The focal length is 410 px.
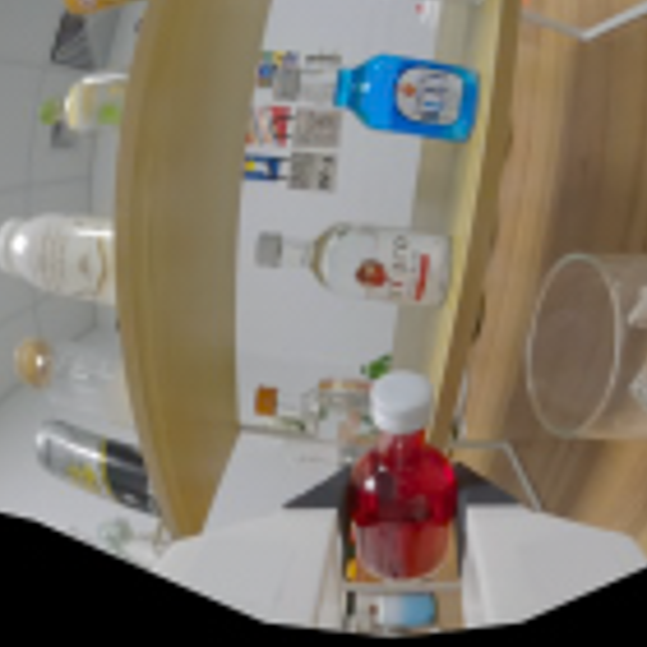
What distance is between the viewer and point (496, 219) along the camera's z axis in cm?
54.4

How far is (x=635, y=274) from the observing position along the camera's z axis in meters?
0.090

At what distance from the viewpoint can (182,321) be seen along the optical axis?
26.3 centimetres

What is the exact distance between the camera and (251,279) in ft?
6.976

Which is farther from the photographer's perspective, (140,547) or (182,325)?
(140,547)

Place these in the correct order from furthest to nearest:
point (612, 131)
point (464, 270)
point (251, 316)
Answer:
point (251, 316)
point (612, 131)
point (464, 270)

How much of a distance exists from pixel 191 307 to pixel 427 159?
211 mm

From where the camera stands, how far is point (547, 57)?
358mm

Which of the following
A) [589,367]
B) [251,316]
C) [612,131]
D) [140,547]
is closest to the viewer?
[589,367]

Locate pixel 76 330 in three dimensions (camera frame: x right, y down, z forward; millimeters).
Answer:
(-1540, 91, 2146)

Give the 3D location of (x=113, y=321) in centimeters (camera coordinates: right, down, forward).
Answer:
(-135.7, 2.3, 233.8)

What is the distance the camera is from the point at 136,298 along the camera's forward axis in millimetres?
196

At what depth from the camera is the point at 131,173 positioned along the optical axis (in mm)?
167

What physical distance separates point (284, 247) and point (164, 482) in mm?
173

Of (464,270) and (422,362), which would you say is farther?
(422,362)

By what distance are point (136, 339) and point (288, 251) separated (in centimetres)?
9.5

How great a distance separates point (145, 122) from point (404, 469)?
185 millimetres

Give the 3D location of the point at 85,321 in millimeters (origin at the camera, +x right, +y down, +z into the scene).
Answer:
(-1524, 33, 2237)

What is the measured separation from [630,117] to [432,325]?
23.9 centimetres

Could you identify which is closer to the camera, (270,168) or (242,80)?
(242,80)

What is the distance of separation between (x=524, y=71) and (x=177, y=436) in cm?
59.7

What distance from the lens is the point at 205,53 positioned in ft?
0.669

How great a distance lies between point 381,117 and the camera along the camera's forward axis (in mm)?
169
